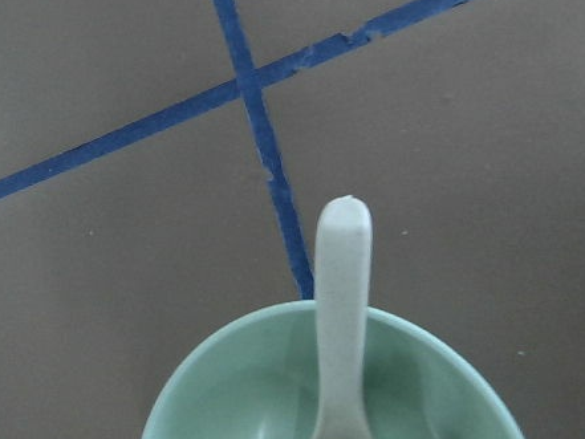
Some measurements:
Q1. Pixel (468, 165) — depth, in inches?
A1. 9.9 in

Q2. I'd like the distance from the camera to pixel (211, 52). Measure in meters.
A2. 0.292 m

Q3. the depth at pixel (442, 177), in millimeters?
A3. 254 mm

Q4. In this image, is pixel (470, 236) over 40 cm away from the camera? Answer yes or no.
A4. no

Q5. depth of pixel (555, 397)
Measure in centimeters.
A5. 23.6 cm

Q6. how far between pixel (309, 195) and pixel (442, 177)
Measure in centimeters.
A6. 5.8 cm

